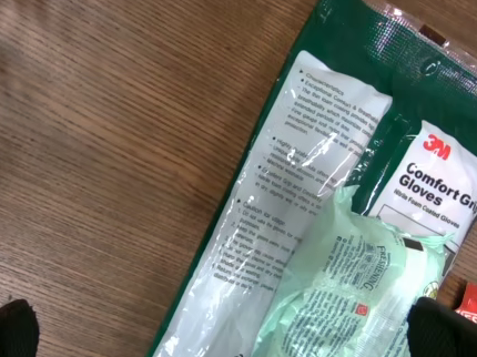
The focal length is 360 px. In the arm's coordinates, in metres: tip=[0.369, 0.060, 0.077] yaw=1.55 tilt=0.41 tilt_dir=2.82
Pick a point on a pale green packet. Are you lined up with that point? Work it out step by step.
Pale green packet: pixel (363, 268)
Where the gripper would land: (201, 248)
Error right in the image: about 0.065 m
Error up in the image: about -0.002 m
Image right, in the arm's axes = (cos(yaw), sin(yaw)) = (cos(1.55), sin(1.55)) = (0.021, 1.000)
Image up, in the arm's axes = (-sin(yaw), cos(yaw)) = (-1.000, 0.021)
Move = error right * image right + error up * image up = 0.065 * (0.021, 1.000) + (-0.002) * (-1.000, 0.021) = (0.003, 0.065) m
Target = tip + move = (0.369, 0.060) + (0.003, 0.065) = (0.372, 0.125) m
Length of the move = sqrt(0.003^2 + 0.065^2) = 0.065 m
Lined up (within 0.02 m)? 0.065 >= 0.02, so no
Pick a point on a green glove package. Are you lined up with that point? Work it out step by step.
Green glove package: pixel (393, 119)
Where the gripper would land: (201, 248)
Error right in the image: about 0.095 m
Error up in the image: about 0.066 m
Image right, in the arm's axes = (cos(yaw), sin(yaw)) = (cos(1.55), sin(1.55)) = (0.021, 1.000)
Image up, in the arm's axes = (-sin(yaw), cos(yaw)) = (-1.000, 0.021)
Move = error right * image right + error up * image up = 0.095 * (0.021, 1.000) + 0.066 * (-1.000, 0.021) = (-0.064, 0.096) m
Target = tip + move = (0.369, 0.060) + (-0.064, 0.096) = (0.305, 0.156) m
Length of the move = sqrt((-0.064)^2 + 0.096^2) = 0.115 m
Lined up (within 0.02 m)? 0.115 >= 0.02, so no
